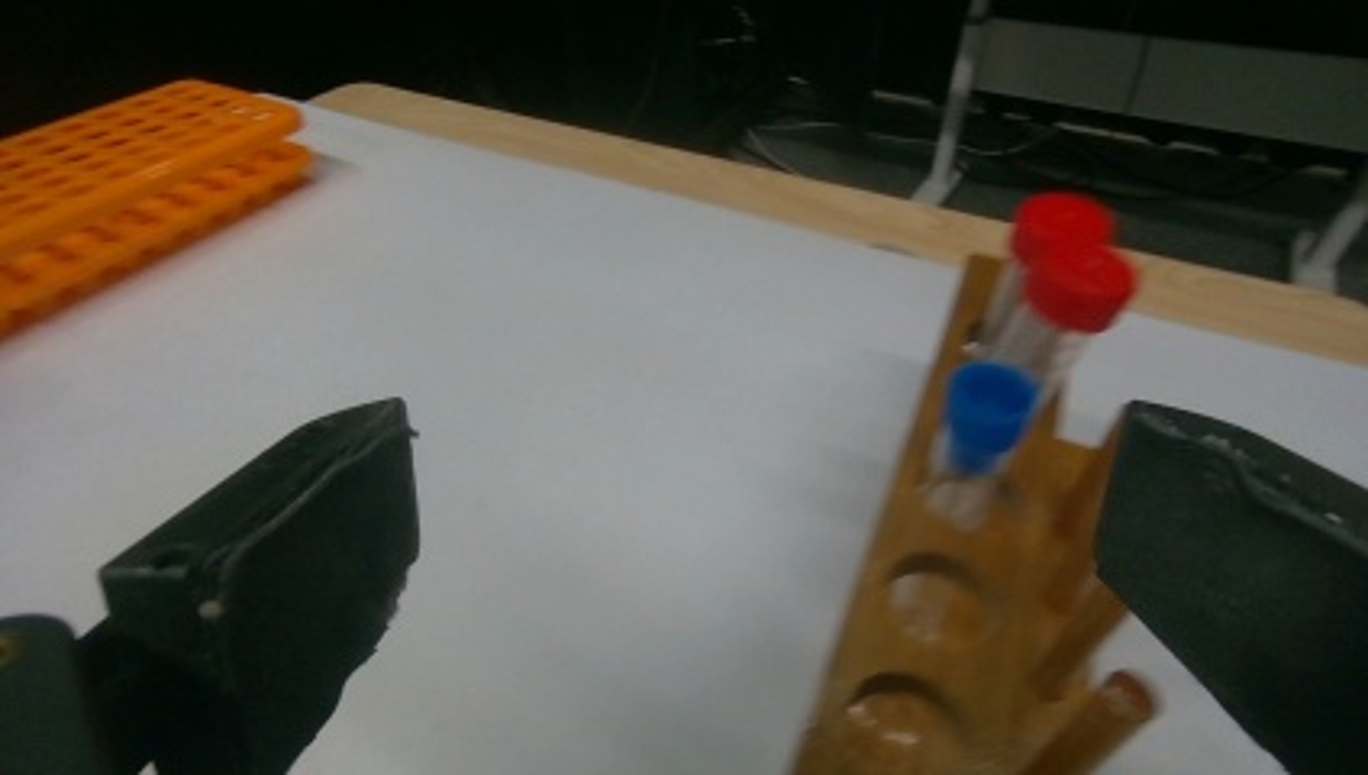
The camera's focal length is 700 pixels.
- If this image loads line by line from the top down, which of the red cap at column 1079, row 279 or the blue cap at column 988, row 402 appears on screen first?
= the red cap
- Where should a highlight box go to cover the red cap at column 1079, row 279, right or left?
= right
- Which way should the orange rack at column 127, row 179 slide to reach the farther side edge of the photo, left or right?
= right
